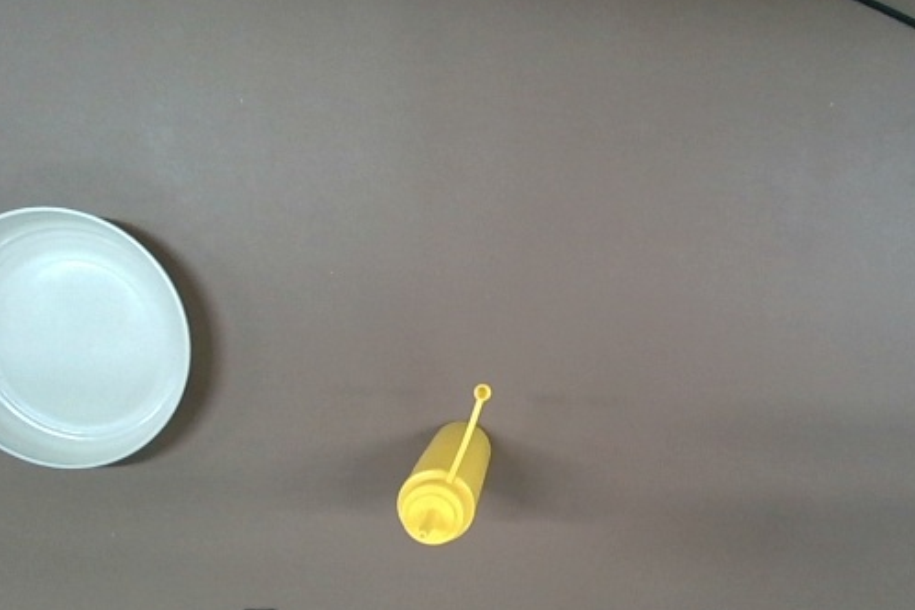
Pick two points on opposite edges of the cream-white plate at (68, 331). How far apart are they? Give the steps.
Physical size ≈ 19.9 cm
Edge pixels: (69, 210), (69, 467)
Size in pixels = 467 − 210 = 257 px
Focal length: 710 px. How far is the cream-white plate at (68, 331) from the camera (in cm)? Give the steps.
Depth = focal length × physical size / size in pixels = 710 × 19.9 / 257 = 55.0 cm
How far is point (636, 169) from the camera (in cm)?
53.7
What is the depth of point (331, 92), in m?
0.527
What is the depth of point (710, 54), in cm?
52.4
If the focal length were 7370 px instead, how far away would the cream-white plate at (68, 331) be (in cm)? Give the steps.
Depth = focal length × physical size / size in pixels = 7370 × 19.9 / 257 = 570.7 cm
